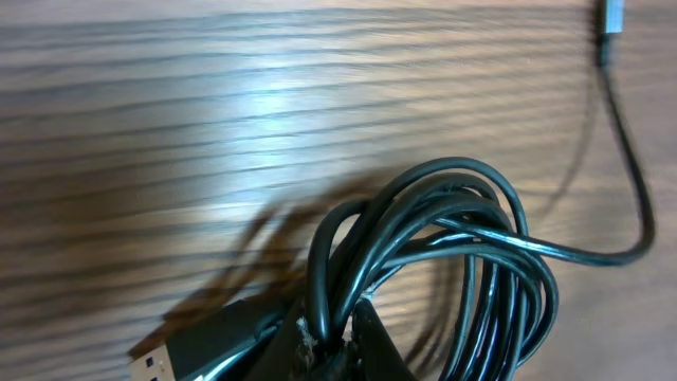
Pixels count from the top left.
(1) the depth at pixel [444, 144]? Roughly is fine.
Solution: about 15 centimetres
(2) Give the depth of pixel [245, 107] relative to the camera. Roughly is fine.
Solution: about 11 centimetres
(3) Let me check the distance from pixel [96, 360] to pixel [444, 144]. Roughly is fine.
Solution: about 15 centimetres
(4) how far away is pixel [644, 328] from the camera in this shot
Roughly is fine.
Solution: about 25 centimetres
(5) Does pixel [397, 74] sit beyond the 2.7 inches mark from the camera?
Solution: yes
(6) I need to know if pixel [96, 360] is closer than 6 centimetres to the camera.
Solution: no
